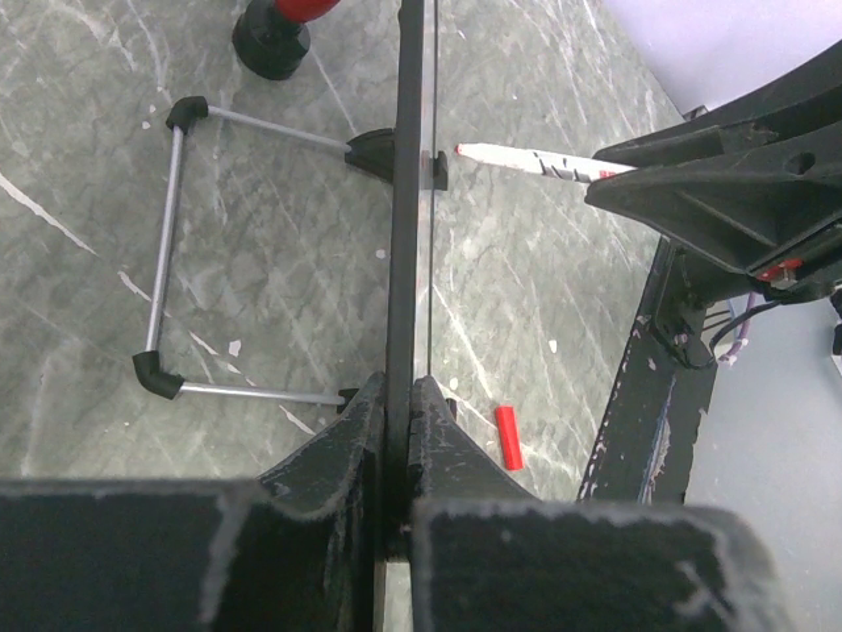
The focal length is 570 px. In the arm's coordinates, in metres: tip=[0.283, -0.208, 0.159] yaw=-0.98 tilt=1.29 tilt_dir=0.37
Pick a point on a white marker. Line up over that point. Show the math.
White marker: pixel (555, 165)
Spot straight below the gripper: (223, 440)
Offset right in the image ≈ 0.081 m
Offset up in the image ≈ 0.107 m
Image right, in the arm's axes = (cos(yaw), sin(yaw)) = (cos(-0.98), sin(-0.98)) = (0.557, -0.830)
Image up, in the arm's axes = (-sin(yaw), cos(yaw)) = (0.830, 0.557)
Move = offset right × image right + offset up × image up = 0.081 × (0.557, -0.830) + 0.107 × (0.830, 0.557) = (0.134, -0.008) m
Target = tip + move = (0.283, -0.208) + (0.134, -0.008) = (0.417, -0.216) m
Length of the move = √(0.134² + (-0.008)²) = 0.134 m
Lined up already (within 0.02 m)? 0.134 ≥ 0.02, so no
